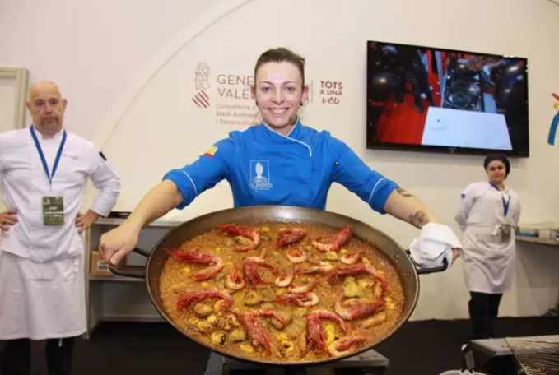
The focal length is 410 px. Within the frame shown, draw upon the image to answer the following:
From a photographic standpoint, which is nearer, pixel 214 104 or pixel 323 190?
pixel 323 190

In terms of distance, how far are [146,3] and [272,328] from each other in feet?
12.4

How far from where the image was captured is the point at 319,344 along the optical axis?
3.14 ft

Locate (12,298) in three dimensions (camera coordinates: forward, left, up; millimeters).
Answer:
(2312, 1519, -631)

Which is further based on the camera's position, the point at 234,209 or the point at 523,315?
the point at 523,315

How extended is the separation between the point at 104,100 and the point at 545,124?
15.4 ft

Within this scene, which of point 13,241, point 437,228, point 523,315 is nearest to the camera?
point 437,228

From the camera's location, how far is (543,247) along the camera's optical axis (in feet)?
14.9

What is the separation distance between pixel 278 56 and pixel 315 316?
89 centimetres

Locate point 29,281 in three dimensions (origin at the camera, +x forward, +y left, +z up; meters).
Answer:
(2.31, 1.42, -0.54)

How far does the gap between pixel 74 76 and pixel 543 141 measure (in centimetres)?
496

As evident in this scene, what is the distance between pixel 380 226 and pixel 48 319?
9.92 feet

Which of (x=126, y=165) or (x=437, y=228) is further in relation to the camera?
(x=126, y=165)

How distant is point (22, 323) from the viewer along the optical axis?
7.61 ft

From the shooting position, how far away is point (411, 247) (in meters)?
1.23

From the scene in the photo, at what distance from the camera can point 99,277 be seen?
11.4 ft

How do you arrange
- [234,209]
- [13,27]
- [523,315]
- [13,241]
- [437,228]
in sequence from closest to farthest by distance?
[437,228]
[234,209]
[13,241]
[13,27]
[523,315]

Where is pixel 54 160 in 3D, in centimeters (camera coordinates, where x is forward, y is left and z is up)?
(245, 135, 16)

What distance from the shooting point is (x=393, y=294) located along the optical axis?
1157mm

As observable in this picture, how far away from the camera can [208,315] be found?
1034mm

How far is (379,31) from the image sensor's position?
4184mm

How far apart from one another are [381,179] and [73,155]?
196 centimetres

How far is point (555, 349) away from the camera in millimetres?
1511
